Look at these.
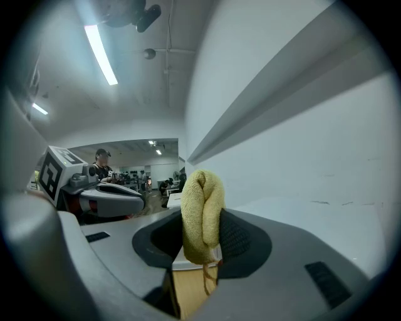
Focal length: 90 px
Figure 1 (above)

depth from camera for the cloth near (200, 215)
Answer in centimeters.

Maybe 8.9 centimeters.

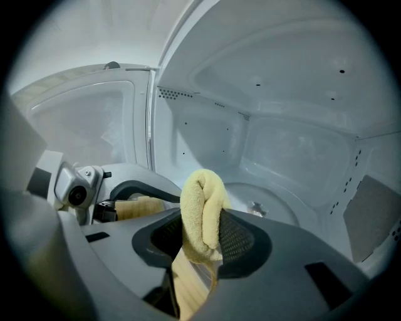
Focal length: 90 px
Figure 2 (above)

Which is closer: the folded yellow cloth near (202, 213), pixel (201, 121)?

the folded yellow cloth near (202, 213)

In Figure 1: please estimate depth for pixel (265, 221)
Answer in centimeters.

Estimated at 6.1 centimeters.

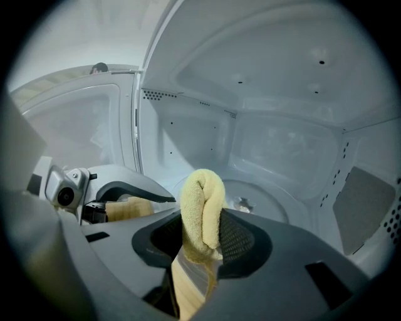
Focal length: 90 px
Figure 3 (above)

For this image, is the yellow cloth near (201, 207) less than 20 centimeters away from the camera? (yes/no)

Yes.

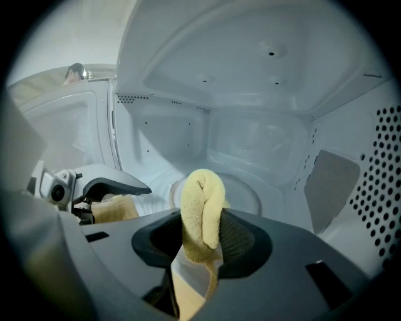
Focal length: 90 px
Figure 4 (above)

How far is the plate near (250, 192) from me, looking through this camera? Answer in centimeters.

18.1 centimeters.

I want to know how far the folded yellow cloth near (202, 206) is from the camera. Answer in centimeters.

8.1 centimeters from the camera.

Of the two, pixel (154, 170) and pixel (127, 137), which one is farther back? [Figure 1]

I'd go with pixel (154, 170).

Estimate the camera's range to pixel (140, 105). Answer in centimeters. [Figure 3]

12.2 centimeters or so.

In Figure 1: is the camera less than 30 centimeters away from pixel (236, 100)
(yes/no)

No.

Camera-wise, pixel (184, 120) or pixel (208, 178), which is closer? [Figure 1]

Pixel (208, 178).

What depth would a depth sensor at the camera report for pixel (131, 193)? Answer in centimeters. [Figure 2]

Roughly 9.1 centimeters from the viewpoint.

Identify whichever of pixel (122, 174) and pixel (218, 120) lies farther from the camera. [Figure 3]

It would be pixel (218, 120).

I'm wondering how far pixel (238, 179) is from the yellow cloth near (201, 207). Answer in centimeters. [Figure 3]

~18.1 centimeters

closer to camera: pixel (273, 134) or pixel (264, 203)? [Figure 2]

It looks like pixel (264, 203) is nearer.

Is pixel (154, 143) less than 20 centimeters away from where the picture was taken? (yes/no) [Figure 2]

Yes.

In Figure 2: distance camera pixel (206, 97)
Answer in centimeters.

Around 16.2 centimeters.

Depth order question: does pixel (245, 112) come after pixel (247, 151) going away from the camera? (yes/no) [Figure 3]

No.

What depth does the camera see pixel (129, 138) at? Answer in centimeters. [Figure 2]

13.1 centimeters or so.

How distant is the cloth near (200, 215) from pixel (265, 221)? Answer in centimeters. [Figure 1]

Roughly 6.0 centimeters in a straight line.

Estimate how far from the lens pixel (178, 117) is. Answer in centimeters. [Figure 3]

About 18.3 centimeters.

